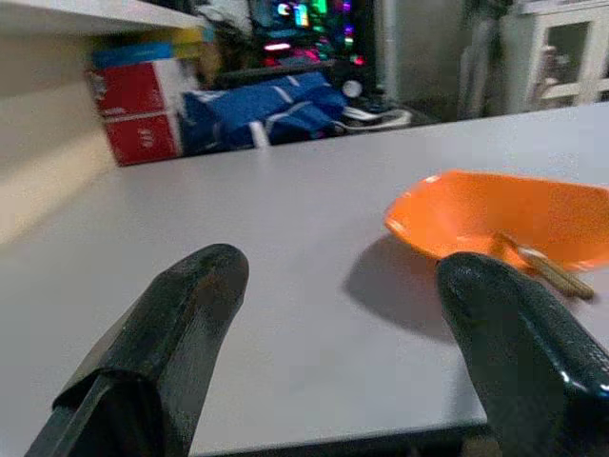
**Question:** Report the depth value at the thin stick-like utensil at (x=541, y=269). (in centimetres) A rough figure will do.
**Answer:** About 28 cm

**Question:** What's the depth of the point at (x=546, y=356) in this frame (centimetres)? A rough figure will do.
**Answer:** About 6 cm

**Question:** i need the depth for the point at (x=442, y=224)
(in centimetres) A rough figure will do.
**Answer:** About 39 cm

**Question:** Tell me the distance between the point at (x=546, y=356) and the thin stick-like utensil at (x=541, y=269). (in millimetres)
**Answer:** About 253 mm

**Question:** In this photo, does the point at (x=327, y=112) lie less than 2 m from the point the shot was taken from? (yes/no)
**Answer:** Yes

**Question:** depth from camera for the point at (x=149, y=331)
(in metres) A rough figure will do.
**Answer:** About 0.06 m

